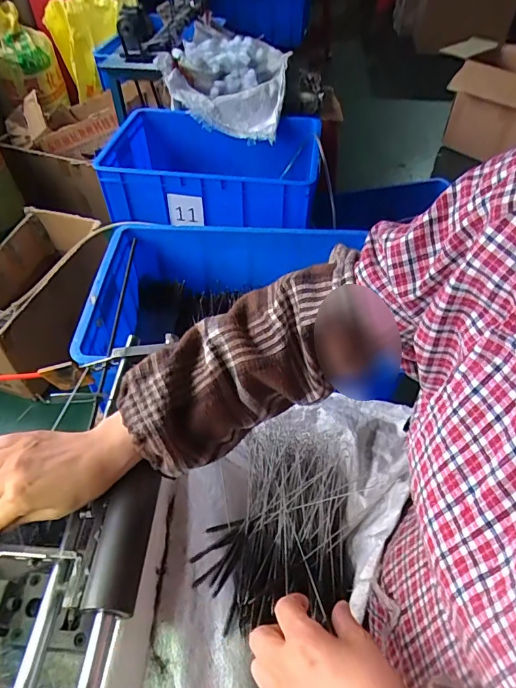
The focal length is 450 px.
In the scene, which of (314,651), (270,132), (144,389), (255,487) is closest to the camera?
(314,651)

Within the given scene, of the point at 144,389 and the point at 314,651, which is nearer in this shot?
the point at 314,651

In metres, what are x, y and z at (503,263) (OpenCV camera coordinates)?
(0.141, -0.046, 0.261)

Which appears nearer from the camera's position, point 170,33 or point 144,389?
point 144,389

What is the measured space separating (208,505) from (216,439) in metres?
0.119

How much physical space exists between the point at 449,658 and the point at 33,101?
6.507ft

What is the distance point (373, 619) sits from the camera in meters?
0.427

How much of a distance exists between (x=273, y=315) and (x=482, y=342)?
0.633ft

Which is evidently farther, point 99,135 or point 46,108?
point 46,108

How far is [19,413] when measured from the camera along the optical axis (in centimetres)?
135.4

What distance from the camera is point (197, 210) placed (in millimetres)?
1277

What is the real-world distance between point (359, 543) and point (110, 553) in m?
0.273

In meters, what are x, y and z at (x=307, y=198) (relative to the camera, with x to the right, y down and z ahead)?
(0.129, -0.380, 1.182)

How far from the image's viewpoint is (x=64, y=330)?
127.9cm

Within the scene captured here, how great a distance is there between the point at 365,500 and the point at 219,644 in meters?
0.216

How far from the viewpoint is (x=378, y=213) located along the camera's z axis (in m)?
1.676

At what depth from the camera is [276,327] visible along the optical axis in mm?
423

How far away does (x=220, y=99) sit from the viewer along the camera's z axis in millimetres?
1411

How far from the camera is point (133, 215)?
4.228 feet

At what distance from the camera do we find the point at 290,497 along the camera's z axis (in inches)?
20.10

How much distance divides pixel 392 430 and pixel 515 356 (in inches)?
14.84

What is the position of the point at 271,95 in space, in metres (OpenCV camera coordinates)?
(0.042, -0.795, 1.453)

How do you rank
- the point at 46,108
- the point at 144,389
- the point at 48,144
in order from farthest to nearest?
1. the point at 46,108
2. the point at 48,144
3. the point at 144,389
